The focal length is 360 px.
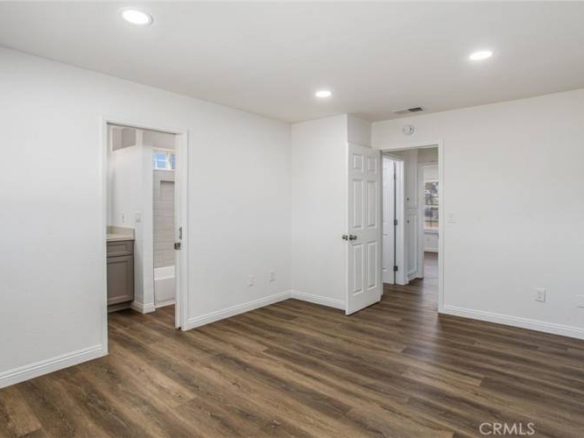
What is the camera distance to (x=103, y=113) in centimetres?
315

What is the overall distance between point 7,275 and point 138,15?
6.78ft

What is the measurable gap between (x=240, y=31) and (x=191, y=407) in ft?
8.23

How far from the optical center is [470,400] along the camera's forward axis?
2.46m

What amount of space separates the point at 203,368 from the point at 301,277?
2.31 m

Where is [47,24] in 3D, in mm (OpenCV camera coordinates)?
(-1568, -1246, 2313)

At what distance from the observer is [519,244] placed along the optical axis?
12.8ft

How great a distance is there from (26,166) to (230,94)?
1924 mm

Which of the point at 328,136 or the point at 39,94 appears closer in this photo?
the point at 39,94

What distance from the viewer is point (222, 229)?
13.8ft

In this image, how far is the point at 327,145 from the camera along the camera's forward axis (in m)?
4.72

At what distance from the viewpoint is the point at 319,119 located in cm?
478

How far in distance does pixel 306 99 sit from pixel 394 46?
4.64ft

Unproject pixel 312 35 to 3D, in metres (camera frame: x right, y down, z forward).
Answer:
(0.14, -1.24, 2.44)

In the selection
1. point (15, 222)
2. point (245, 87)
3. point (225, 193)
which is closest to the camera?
point (15, 222)

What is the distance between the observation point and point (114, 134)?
5.22 metres

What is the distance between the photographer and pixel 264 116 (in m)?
4.70

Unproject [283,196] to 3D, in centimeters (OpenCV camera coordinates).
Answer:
(-12, -31, 503)

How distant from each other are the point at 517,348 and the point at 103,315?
3771 millimetres

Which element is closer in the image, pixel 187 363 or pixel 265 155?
pixel 187 363

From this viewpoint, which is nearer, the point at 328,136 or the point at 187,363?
the point at 187,363

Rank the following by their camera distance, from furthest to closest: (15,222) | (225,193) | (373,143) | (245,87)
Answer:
1. (373,143)
2. (225,193)
3. (245,87)
4. (15,222)

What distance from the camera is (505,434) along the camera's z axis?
6.89 feet
